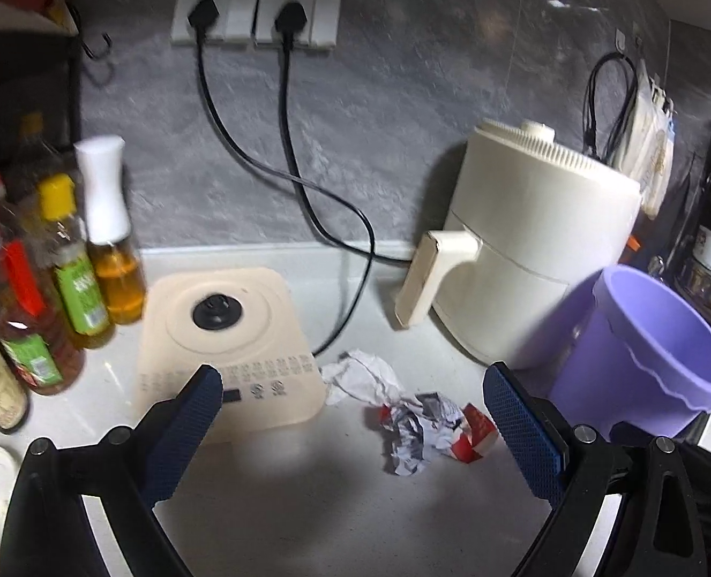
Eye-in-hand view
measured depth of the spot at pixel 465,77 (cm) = 35.3
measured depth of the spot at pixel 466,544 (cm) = 19.1
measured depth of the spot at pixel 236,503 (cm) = 19.9
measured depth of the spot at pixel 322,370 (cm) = 31.8
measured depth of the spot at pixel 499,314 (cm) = 32.4
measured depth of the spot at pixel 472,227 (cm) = 33.8
